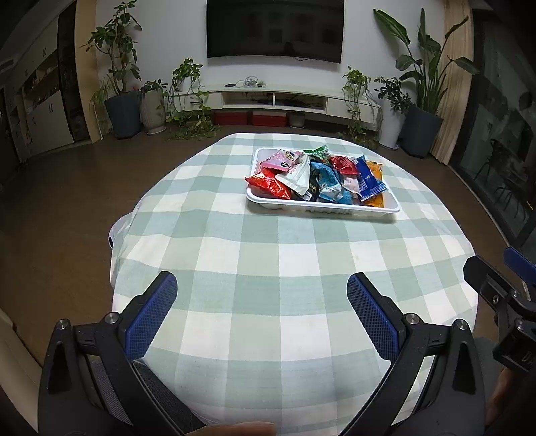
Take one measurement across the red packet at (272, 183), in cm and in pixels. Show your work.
Physical size ≈ 6.6 cm
Opposite edges: (254, 175), (290, 191)
Size in pixels = √((290 - 254)² + (191 - 175)²) = 39 px
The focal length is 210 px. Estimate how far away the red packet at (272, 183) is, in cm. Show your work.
Distance from the camera = focal length · physical size / size in pixels = 210 · 6.6 / 39 = 35.5 cm
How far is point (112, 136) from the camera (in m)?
2.133
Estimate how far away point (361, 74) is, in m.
1.467
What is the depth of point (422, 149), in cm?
168.8
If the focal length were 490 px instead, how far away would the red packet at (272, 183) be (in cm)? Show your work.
Distance from the camera = focal length · physical size / size in pixels = 490 · 6.6 / 39 = 82.9 cm
